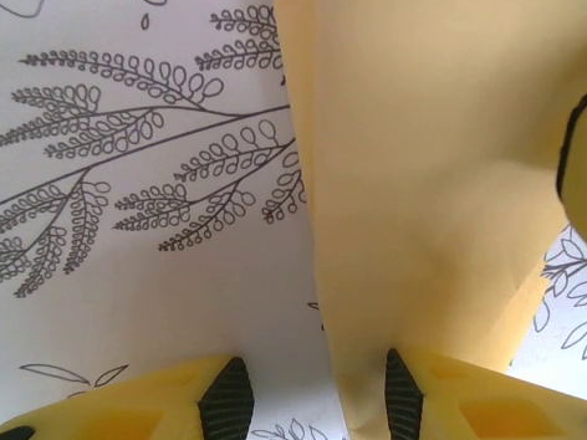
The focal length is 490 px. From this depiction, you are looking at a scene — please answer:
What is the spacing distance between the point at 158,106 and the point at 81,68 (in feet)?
0.04

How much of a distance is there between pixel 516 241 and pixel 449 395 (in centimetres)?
3.3

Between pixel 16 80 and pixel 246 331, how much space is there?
5.6 cm

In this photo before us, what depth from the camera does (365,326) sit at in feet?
0.30

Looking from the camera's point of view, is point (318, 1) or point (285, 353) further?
point (285, 353)

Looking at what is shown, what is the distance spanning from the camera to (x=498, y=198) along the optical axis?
0.08m

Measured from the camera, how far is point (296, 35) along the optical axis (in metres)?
0.07

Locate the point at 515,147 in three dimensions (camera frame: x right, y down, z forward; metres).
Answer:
(0.038, -0.012, 0.081)

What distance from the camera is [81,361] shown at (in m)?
0.09

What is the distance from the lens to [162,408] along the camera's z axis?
71mm

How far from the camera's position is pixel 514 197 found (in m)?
0.08

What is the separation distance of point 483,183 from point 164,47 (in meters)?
0.06

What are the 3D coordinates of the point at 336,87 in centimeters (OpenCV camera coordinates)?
(0.7, -2.1, 7.5)

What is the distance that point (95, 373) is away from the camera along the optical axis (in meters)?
0.09

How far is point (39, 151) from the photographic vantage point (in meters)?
0.08

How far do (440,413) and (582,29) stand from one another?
64mm

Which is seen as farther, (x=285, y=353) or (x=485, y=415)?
(x=285, y=353)

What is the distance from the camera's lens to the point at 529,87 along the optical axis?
7.8cm

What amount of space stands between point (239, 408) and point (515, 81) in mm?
76

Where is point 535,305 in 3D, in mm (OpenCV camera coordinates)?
(47, 16, 93)
